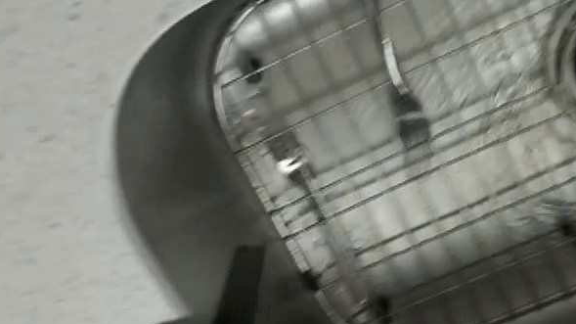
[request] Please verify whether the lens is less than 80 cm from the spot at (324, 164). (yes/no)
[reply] yes
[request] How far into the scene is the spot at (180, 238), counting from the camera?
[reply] 46.6 cm
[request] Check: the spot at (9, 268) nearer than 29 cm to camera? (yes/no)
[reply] no
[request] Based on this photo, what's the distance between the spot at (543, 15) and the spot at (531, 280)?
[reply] 24.1 cm
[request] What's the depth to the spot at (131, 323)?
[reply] 40.9 cm
